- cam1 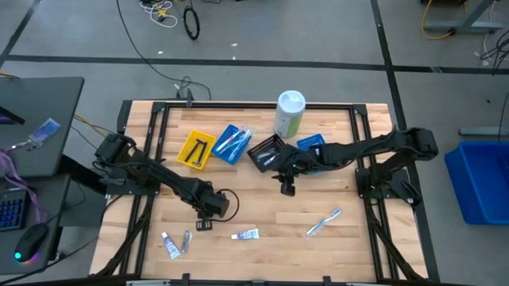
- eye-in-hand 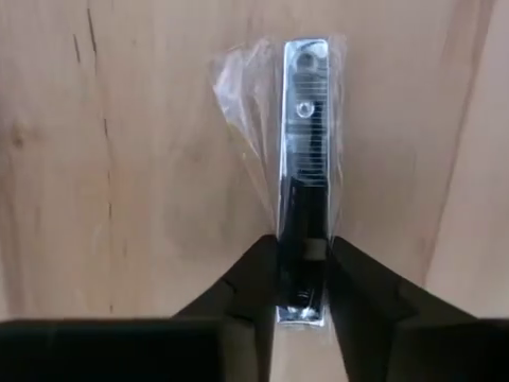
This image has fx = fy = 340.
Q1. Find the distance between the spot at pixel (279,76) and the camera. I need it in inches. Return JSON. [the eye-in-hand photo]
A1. {"result_in": 3.7}

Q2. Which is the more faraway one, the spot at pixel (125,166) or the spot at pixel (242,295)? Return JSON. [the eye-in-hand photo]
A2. {"result": "spot at pixel (125,166)"}

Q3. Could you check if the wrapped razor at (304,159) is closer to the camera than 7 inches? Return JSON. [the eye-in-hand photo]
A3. {"result": true}

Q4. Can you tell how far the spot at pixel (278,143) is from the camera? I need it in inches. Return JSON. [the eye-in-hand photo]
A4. {"result_in": 3.9}

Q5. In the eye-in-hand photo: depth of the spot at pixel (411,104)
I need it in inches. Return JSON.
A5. {"result_in": 3.8}

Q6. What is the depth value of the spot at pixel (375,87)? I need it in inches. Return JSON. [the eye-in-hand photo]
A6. {"result_in": 3.8}

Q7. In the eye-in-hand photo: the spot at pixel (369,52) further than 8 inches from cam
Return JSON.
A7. {"result": false}

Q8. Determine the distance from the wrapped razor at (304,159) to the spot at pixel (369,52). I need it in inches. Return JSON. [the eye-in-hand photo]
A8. {"result_in": 1.4}

